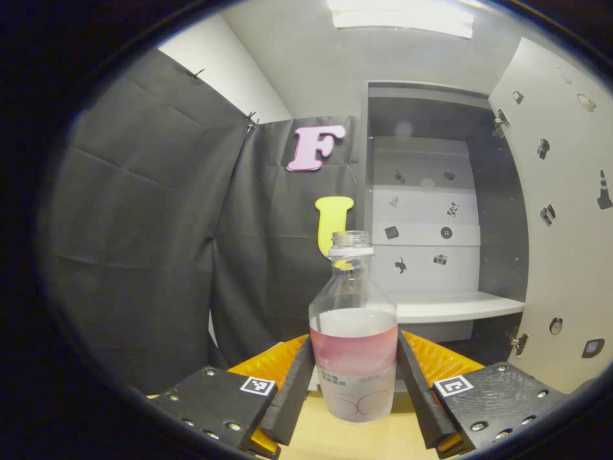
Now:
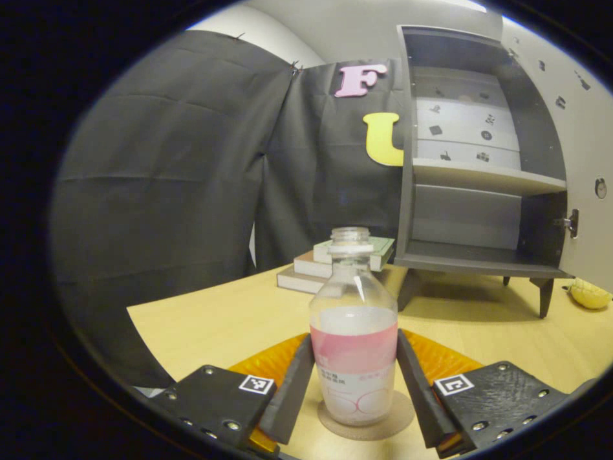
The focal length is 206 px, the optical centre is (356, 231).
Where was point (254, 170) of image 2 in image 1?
[203, 259]
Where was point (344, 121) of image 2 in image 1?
[296, 205]
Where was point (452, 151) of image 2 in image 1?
[407, 256]
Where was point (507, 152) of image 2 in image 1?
[468, 250]
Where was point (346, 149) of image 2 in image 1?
[296, 243]
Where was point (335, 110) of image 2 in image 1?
[286, 189]
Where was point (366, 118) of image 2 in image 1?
[318, 202]
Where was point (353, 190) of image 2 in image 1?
[304, 283]
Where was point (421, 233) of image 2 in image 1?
hidden
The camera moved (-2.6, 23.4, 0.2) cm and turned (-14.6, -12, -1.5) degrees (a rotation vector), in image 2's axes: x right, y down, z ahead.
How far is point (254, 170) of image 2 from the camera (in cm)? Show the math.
Match in image 1: (203, 259)
Lens distortion: too large to triangulate
Estimated depth ~ 92.2 cm
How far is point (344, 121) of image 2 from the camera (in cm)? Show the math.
Match in image 1: (296, 205)
Lens distortion: too large to triangulate
Estimated depth ~ 89.4 cm
